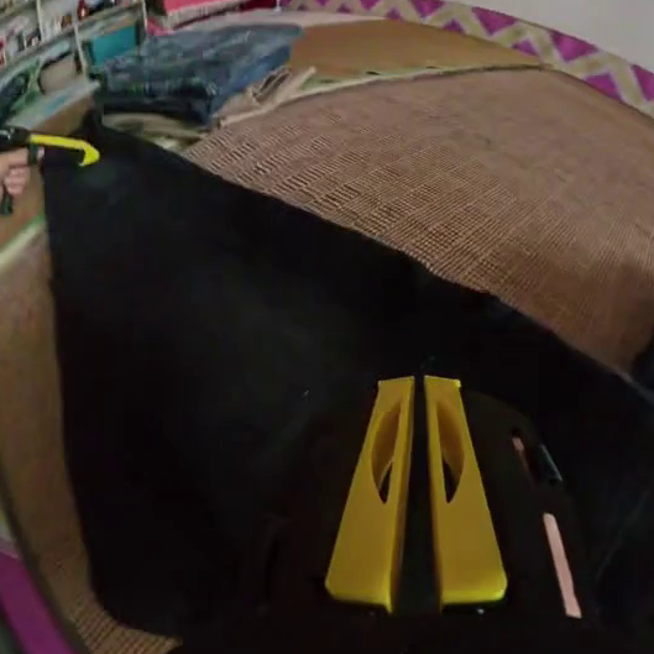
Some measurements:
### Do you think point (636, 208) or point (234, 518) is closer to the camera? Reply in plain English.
I'd say point (234, 518).

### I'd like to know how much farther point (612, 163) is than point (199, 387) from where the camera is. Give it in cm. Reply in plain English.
By about 27.2 cm.

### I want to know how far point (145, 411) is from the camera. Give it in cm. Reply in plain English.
About 25.0 cm.

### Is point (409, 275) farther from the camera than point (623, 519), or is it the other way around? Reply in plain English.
Point (409, 275) is farther.

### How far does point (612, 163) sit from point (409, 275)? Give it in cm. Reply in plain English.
They're about 63.2 cm apart.

